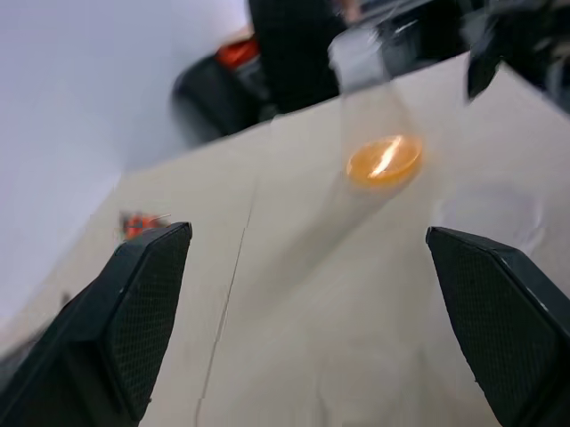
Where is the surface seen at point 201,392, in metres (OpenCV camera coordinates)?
(-0.069, 0.149, 0.291)

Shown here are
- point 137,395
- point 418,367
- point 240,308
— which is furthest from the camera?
point 240,308

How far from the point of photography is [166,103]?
915 mm

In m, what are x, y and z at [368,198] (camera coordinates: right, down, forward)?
(0.099, -0.020, 0.415)

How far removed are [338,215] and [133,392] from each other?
0.361 metres

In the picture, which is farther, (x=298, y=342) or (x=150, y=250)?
(x=298, y=342)

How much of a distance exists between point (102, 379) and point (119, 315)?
1.1 cm

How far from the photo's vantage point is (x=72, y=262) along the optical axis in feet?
1.936

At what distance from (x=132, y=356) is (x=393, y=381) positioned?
218mm

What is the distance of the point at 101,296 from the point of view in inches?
2.43

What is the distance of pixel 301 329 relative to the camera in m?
0.303

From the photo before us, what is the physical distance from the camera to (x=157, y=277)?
0.074 meters

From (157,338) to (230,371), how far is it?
0.817 ft

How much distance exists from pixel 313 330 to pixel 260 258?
132mm

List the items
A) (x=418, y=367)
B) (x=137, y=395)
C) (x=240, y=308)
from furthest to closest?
(x=240, y=308) → (x=418, y=367) → (x=137, y=395)

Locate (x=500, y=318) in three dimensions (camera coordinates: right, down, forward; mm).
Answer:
(44, 21, 70)

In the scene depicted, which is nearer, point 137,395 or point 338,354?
point 137,395

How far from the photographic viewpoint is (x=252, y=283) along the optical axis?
1.240ft

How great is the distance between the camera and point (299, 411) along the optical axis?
9.61 inches

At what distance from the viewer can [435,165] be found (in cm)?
41.4

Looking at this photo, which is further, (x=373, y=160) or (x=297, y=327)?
(x=373, y=160)

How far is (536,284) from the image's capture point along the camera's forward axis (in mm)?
65
